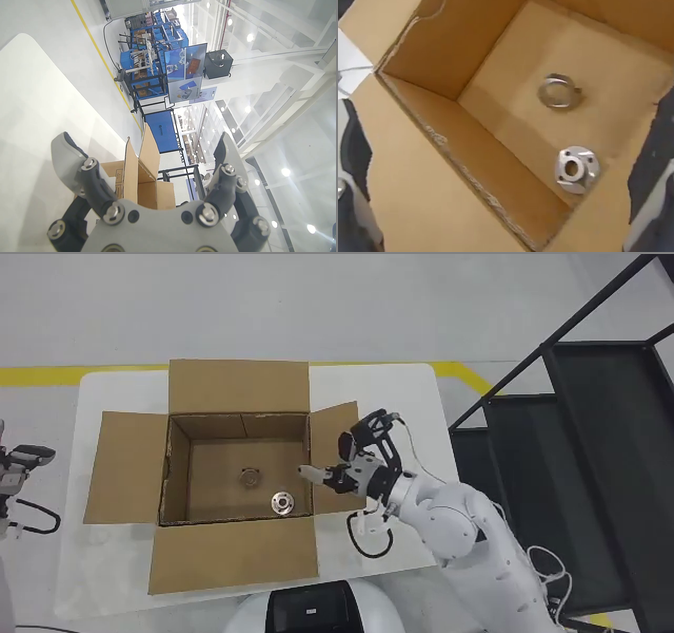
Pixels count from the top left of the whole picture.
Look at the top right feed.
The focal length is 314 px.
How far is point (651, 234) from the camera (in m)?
0.07
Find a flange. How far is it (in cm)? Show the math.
Location: (575, 166)
Endpoints: (572, 194), (581, 147)
Apparent size = sqrt((581 - 572)**2 + (194 - 147)**2) = 48 px
Physical size ~ 5.7 cm
Distance from the camera = focal length * physical size / apparent size = 314 * 5.7 / 48 = 37.3 cm
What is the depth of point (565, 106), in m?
0.41
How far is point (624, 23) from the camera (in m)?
0.38
